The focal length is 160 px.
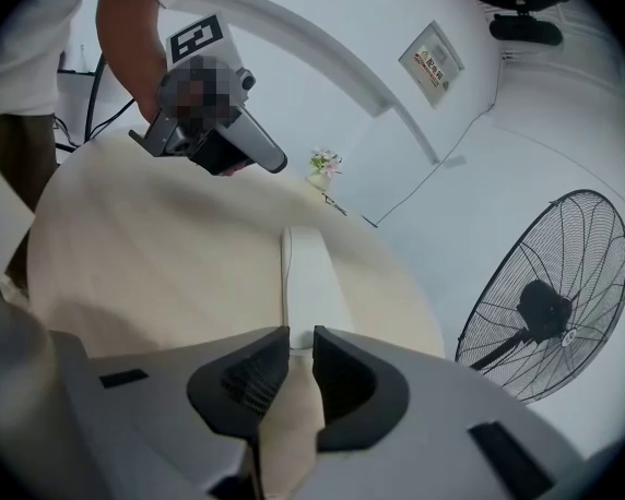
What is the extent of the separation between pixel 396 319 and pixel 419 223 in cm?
132.9

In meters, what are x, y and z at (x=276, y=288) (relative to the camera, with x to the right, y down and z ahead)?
(-0.036, 0.039, 0.163)

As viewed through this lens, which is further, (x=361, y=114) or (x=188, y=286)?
(x=361, y=114)

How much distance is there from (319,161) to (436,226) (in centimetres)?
112.3

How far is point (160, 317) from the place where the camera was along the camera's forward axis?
78mm

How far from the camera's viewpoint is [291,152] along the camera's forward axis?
1.033m

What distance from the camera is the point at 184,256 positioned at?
0.122 meters

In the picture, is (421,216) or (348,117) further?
(421,216)

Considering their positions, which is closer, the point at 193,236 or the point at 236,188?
the point at 193,236

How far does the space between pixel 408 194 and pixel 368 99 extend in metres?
0.875

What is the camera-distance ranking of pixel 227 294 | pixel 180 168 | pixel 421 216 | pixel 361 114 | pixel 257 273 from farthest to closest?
pixel 421 216 → pixel 361 114 → pixel 180 168 → pixel 257 273 → pixel 227 294

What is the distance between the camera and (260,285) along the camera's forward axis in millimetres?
153

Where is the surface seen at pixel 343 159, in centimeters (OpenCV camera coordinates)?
(22.8, -64.8, 109.5)

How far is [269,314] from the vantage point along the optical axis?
0.141m

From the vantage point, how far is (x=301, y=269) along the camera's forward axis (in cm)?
18.3

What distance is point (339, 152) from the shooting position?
110.7 cm

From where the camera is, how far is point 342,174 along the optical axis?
1.162 meters

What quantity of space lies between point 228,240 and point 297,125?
1.107 metres

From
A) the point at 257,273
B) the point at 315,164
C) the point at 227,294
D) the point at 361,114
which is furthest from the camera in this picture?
the point at 361,114

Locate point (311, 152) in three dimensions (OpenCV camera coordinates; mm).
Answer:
(0, -455, 703)

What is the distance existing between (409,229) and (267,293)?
149.5 centimetres

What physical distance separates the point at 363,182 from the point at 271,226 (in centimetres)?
119.9

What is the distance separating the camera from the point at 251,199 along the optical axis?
0.915ft
